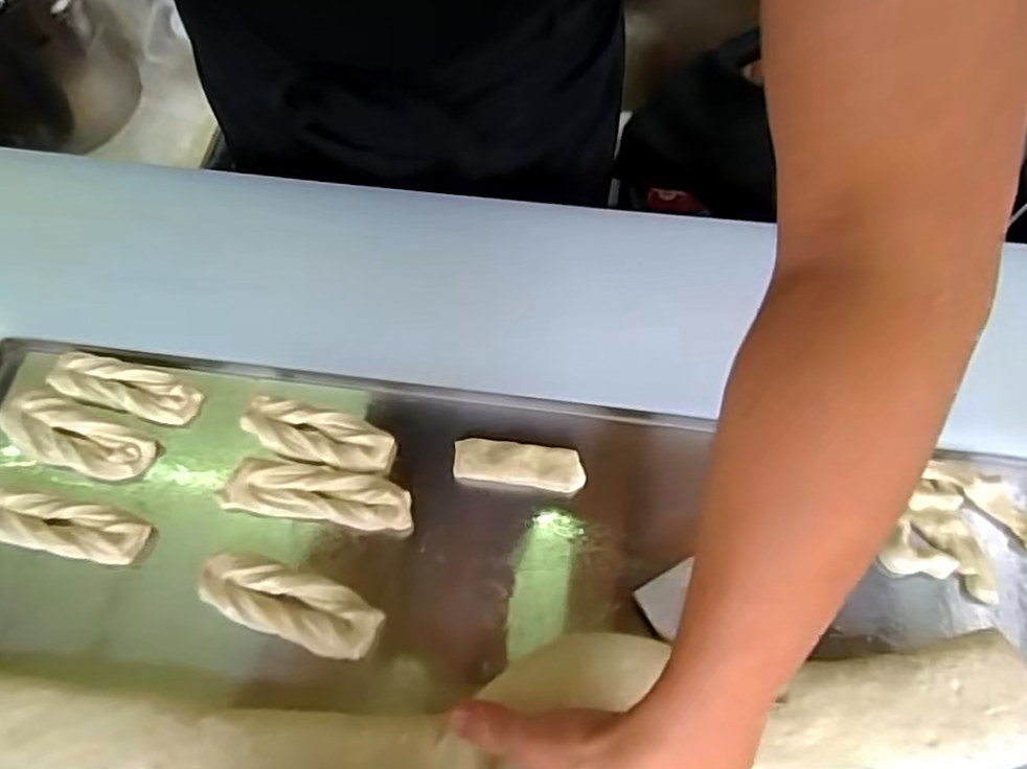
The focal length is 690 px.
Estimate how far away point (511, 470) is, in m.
0.499
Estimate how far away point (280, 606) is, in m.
0.451
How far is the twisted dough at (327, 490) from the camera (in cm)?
49.7
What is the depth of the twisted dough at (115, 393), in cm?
53.9
